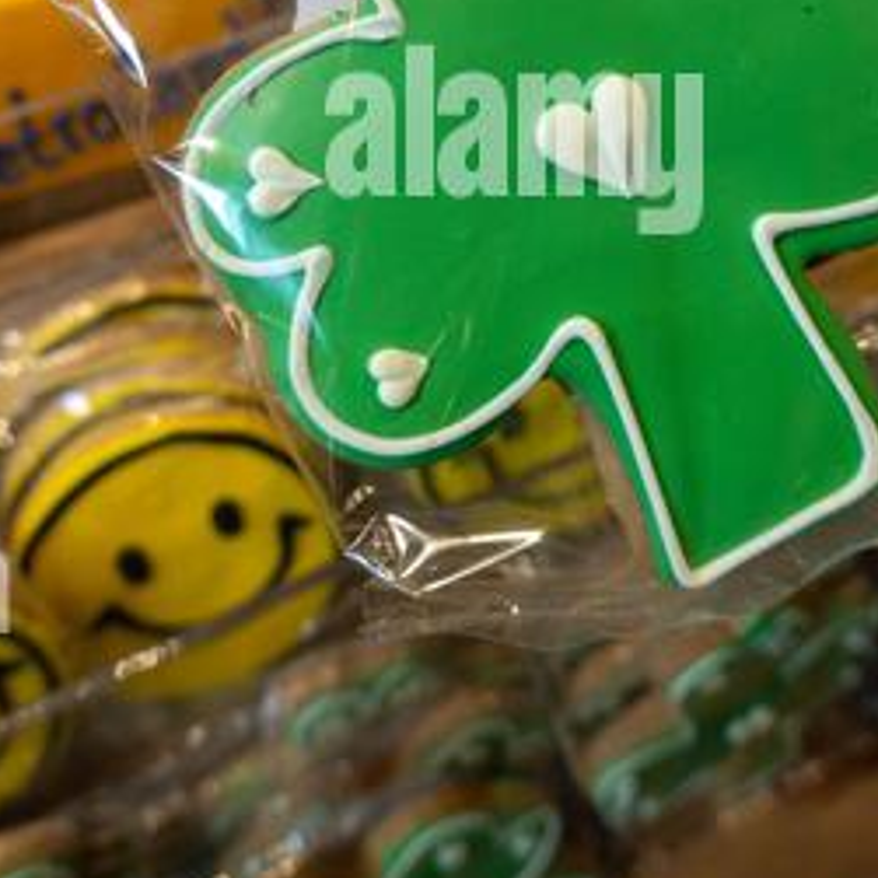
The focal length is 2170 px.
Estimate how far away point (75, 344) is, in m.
0.48
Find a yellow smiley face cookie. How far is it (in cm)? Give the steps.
Pixel: (169, 540)
Opposite edges: (5, 487), (327, 592)
Apparent size = sqrt((327 - 5)^2 + (592 - 487)^2) = 339 px
Actual size: about 7.3 cm
Depth = focal length * actual size / apparent size = 2170 * 7.3 / 339 = 46.7 cm
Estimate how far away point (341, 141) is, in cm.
41.8
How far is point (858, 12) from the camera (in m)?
0.43
